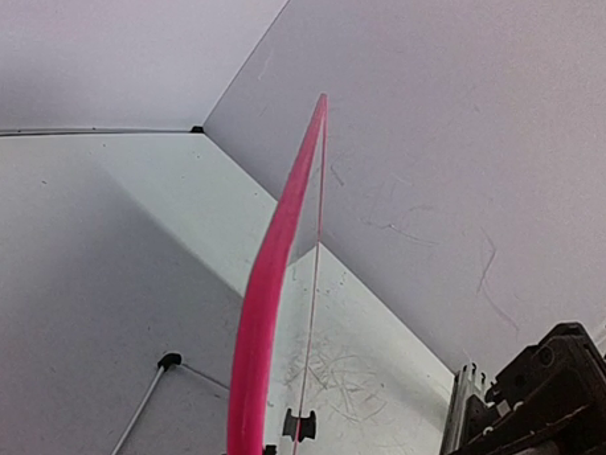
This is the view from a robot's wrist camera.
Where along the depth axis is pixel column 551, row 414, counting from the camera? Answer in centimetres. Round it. 14 cm
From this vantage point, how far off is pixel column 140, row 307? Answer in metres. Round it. 0.43 m
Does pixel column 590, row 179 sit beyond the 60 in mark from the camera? no
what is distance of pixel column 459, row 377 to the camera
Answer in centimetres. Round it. 79 cm
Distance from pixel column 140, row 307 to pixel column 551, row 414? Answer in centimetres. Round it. 39 cm
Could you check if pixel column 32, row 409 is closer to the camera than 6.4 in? no
